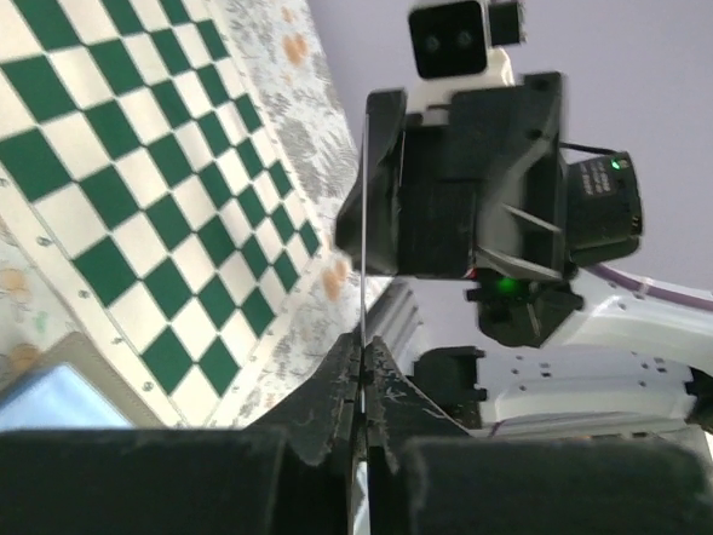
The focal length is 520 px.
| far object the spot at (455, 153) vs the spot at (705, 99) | The spot at (705, 99). |
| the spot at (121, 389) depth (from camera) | 28 cm. |
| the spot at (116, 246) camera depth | 35 cm. |
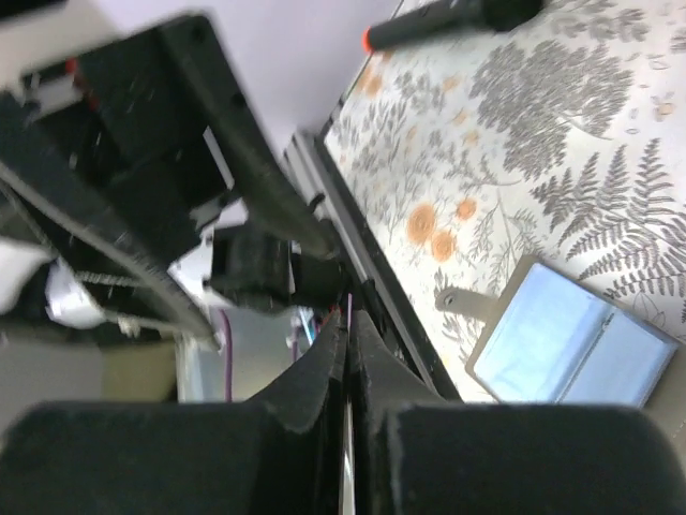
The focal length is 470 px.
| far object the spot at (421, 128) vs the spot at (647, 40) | The spot at (421, 128). |
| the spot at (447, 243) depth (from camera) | 41 cm. |
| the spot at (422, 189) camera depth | 46 cm. |
